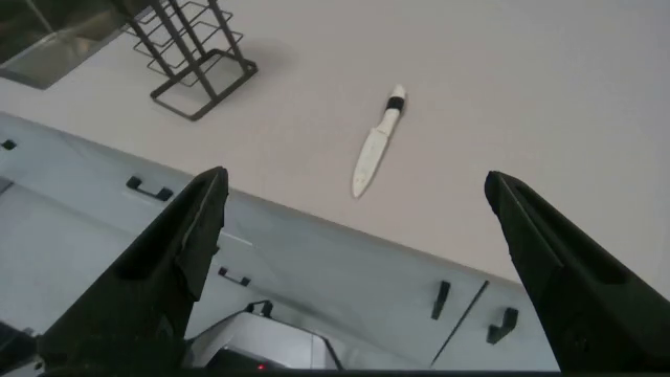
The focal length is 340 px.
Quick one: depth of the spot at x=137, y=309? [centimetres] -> 6.8 cm
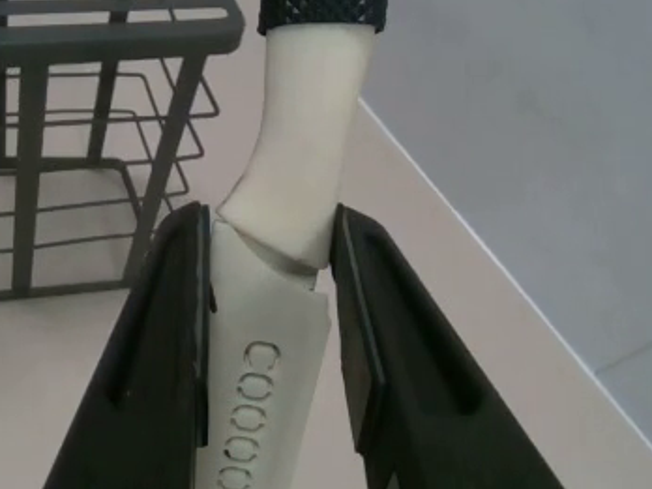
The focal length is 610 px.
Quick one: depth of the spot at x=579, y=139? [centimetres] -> 61.9 cm
